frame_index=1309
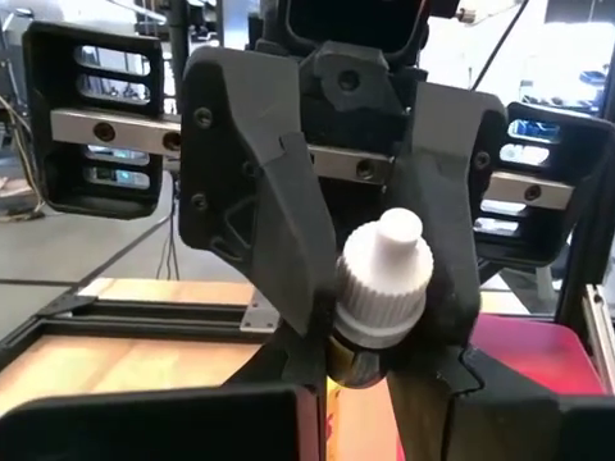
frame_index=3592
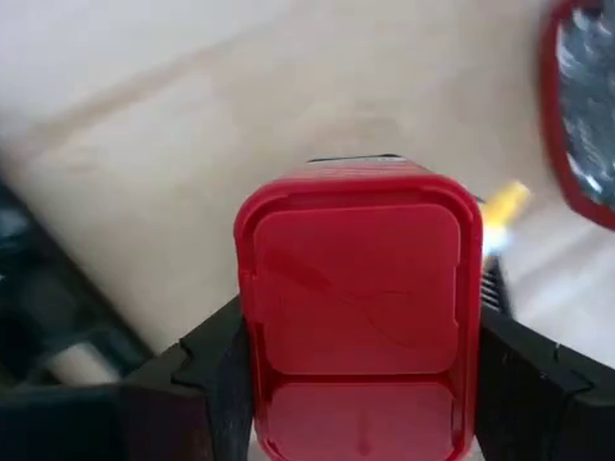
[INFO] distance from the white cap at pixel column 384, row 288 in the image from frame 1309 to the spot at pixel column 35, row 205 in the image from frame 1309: 4.77 m
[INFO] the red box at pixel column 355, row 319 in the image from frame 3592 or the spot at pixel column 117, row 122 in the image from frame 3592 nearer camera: the red box at pixel column 355, row 319 in the image from frame 3592
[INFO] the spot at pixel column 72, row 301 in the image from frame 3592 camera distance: 0.19 m
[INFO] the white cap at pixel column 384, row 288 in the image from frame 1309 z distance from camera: 0.07 m
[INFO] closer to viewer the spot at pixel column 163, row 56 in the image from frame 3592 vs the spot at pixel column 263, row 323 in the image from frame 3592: the spot at pixel column 263, row 323 in the image from frame 3592
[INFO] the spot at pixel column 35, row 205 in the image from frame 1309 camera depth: 4.03 m
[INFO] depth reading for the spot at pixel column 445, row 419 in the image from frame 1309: 0.06 m
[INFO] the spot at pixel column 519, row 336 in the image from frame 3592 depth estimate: 0.08 m
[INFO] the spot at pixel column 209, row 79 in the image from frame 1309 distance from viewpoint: 0.11 m
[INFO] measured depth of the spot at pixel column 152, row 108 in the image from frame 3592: 0.21 m
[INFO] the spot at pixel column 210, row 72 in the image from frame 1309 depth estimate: 0.11 m
